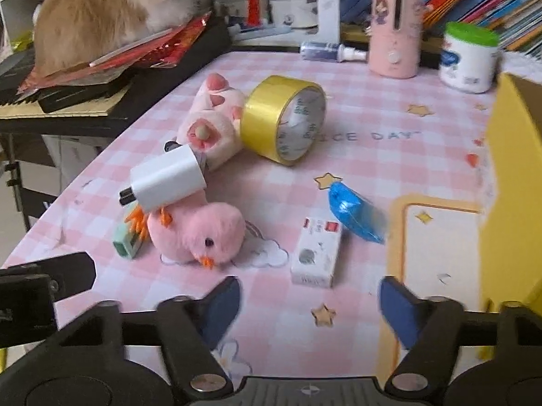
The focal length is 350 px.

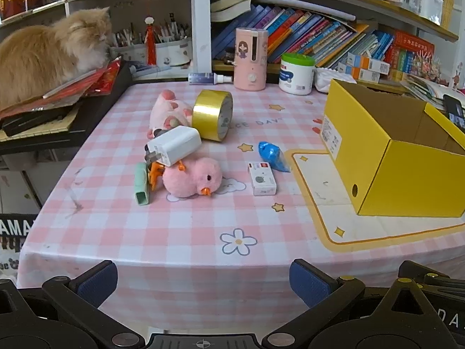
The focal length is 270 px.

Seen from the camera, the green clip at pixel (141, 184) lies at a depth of 0.327m.
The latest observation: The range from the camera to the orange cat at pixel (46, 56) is 0.509m.
